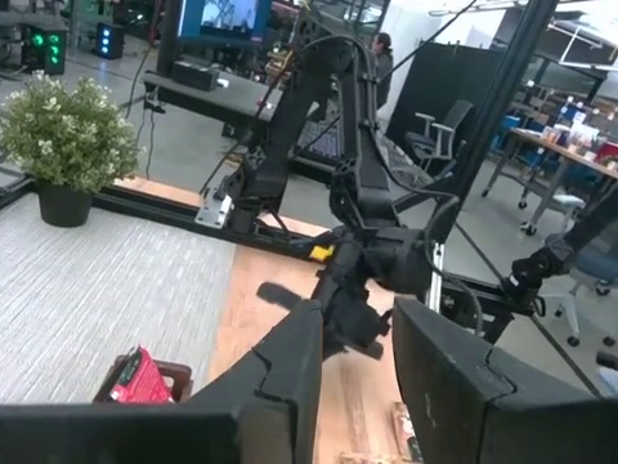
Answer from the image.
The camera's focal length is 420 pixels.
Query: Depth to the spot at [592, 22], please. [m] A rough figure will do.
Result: 4.56 meters
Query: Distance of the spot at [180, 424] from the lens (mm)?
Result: 35 millimeters
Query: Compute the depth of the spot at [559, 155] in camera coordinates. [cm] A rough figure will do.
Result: 432 centimeters
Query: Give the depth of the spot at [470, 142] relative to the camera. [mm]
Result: 714 millimeters
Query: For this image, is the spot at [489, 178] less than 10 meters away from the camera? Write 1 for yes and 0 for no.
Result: 1
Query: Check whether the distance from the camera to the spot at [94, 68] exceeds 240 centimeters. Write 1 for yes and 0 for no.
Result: 1
